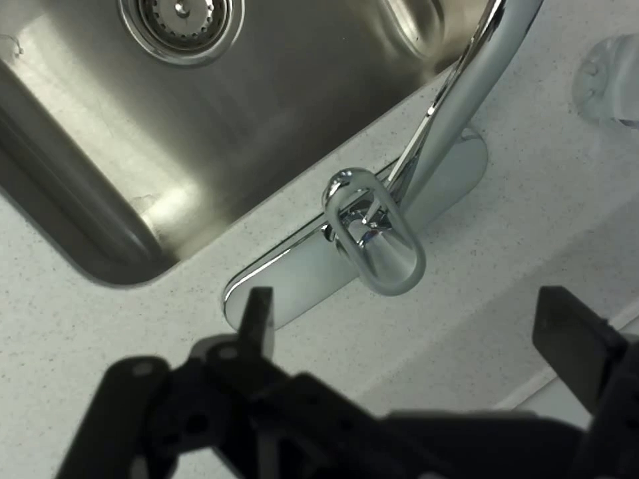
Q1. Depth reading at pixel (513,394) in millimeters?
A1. 495 millimeters

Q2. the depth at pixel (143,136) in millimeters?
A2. 481 millimeters

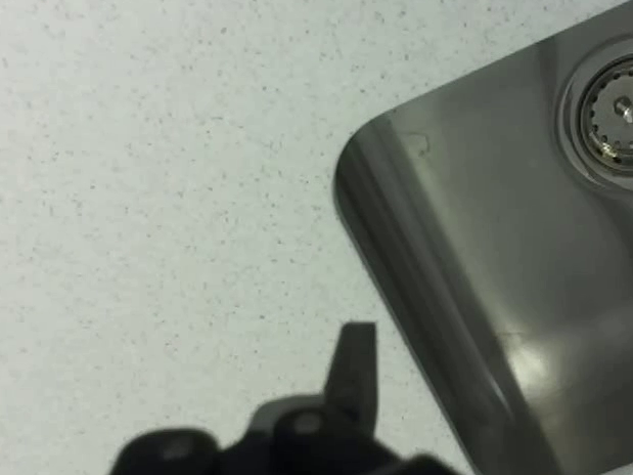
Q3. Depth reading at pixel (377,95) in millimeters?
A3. 375 millimeters

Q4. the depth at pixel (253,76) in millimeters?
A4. 380 millimeters

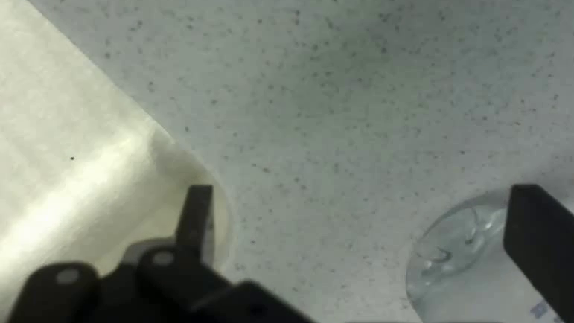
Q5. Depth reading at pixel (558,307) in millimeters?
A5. 139 millimeters

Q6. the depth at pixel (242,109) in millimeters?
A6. 212 millimeters

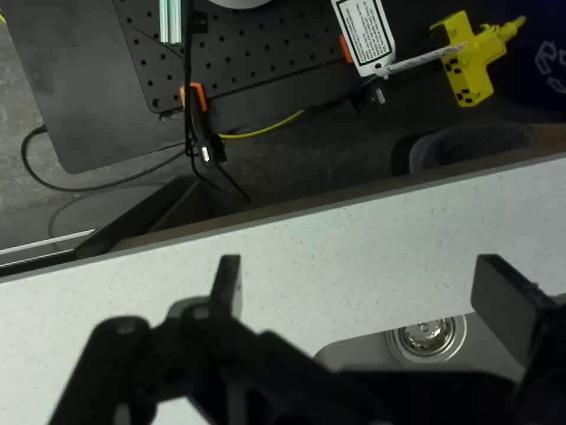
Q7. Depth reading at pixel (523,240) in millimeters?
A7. 479 millimeters

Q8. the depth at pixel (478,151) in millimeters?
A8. 928 millimeters

